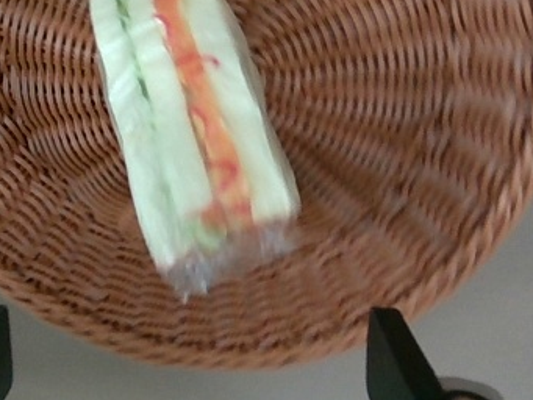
end effector to the sandwich at (178,122) axial: 4.6 cm
Vertical direction from the gripper's centerline to the sandwich at (178,122) in wrist view: up
the sandwich at (178,122) horizontal offset from tool tip: left: 0.7 cm
